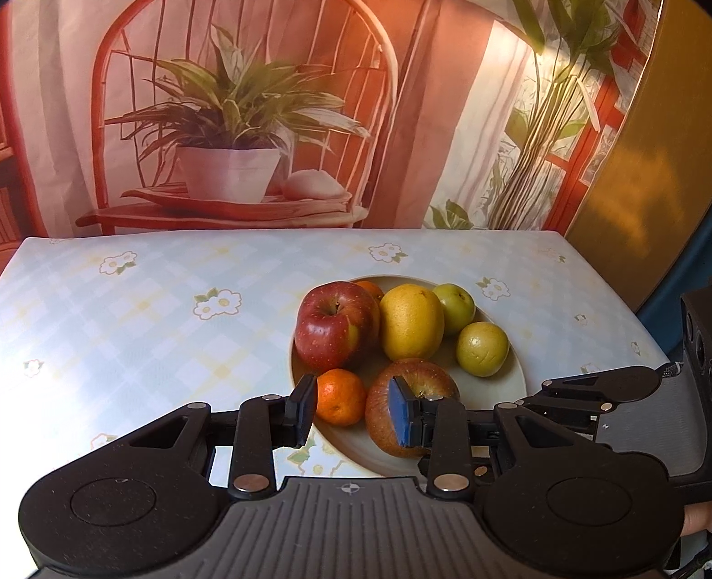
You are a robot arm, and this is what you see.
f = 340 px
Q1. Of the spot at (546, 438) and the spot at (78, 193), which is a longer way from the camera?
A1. the spot at (78, 193)

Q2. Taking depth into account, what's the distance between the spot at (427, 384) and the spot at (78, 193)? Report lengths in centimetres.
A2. approximately 52.2cm

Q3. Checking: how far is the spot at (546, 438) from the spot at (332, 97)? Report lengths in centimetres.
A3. approximately 43.0cm

